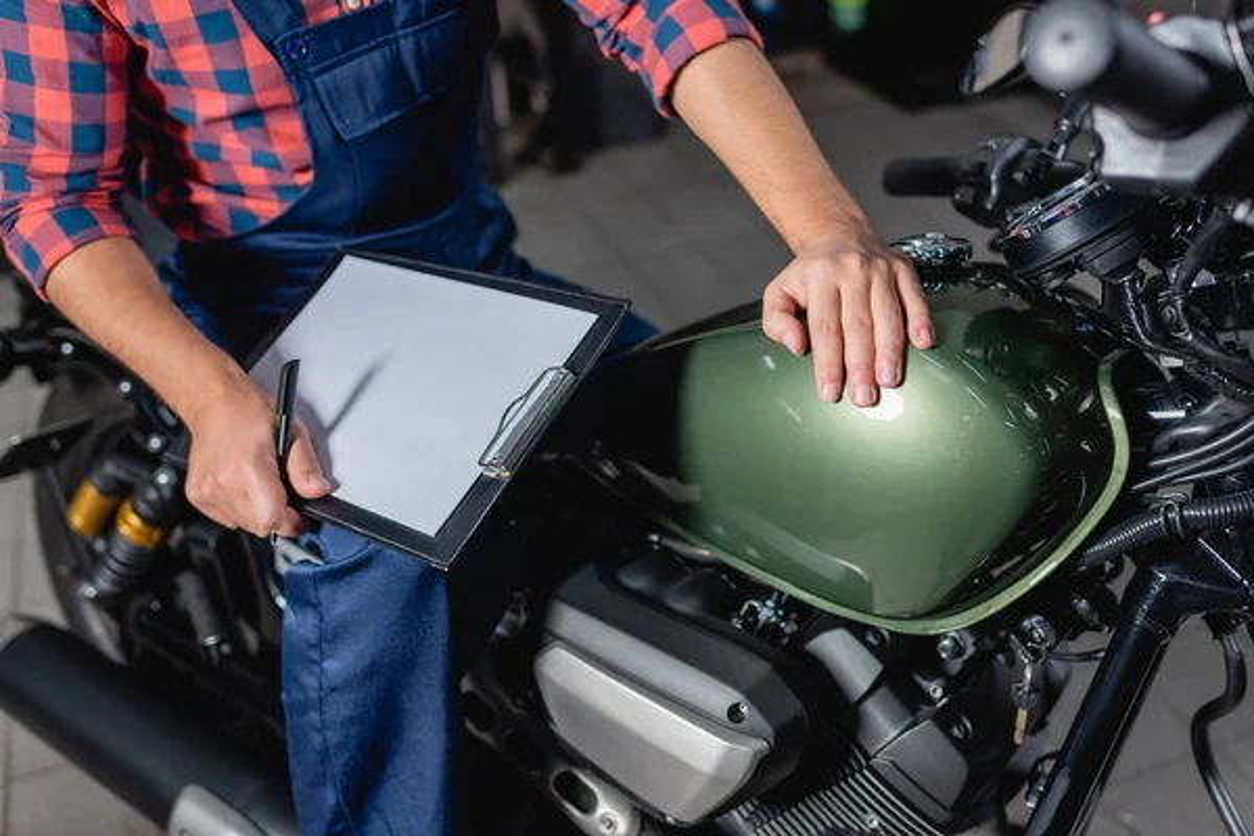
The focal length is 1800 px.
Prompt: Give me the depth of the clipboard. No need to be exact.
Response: Its depth is about 1.3 m.

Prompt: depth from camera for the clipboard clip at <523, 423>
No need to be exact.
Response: 1.2 m.

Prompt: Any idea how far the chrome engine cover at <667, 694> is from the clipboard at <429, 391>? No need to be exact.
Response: It's about 0.3 m.

